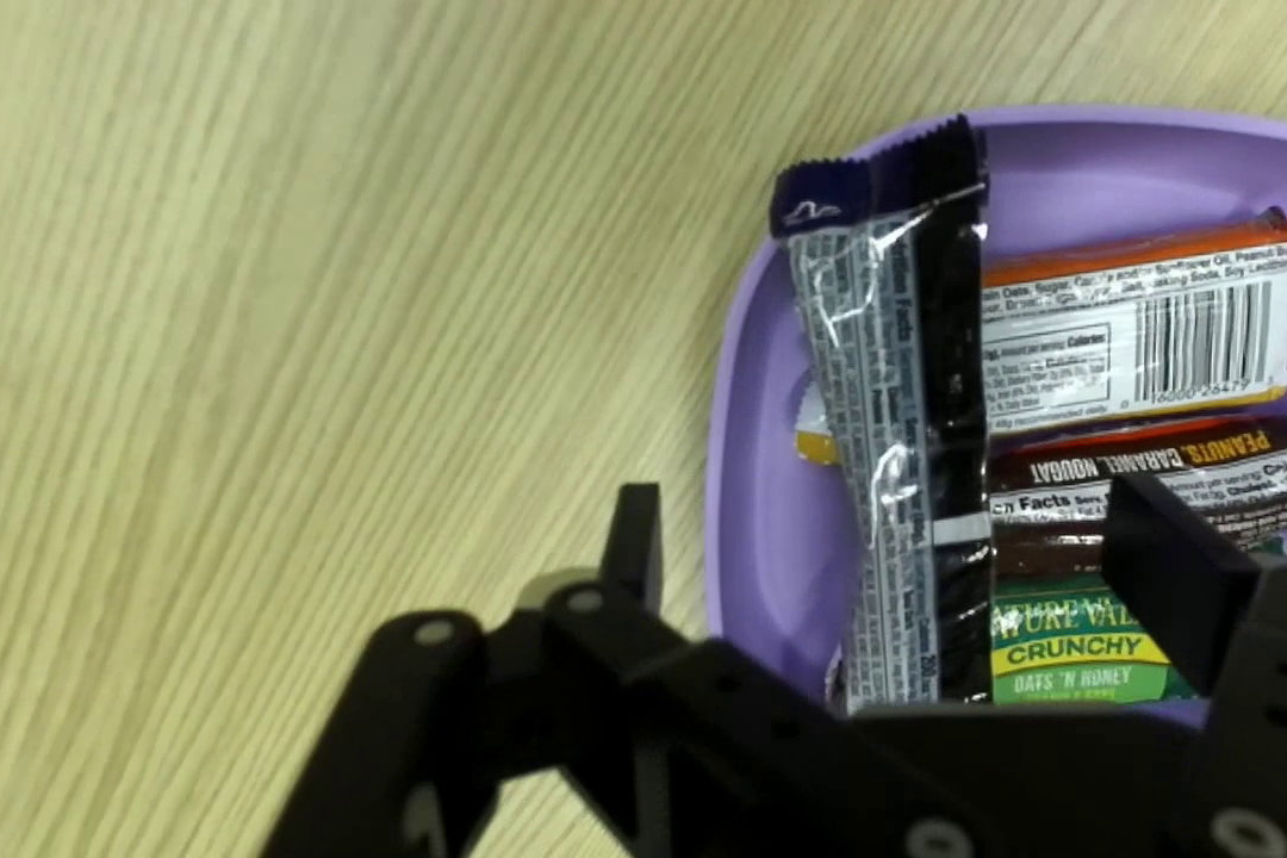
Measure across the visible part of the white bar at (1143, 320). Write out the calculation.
Physical size: about 4.2 cm
Opposite edges: (1132, 243), (1157, 415)
Apparent size = sqrt((1157 - 1132)^2 + (415 - 243)^2) = 174 px
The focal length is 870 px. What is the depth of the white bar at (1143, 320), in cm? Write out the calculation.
Depth = focal length * physical size / apparent size = 870 * 4.2 / 174 = 21.0 cm
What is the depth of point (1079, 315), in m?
0.198
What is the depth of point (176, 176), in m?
0.208
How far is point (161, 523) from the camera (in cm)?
23.7
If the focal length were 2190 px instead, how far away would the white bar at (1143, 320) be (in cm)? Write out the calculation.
Depth = focal length * physical size / apparent size = 2190 * 4.2 / 174 = 52.9 cm
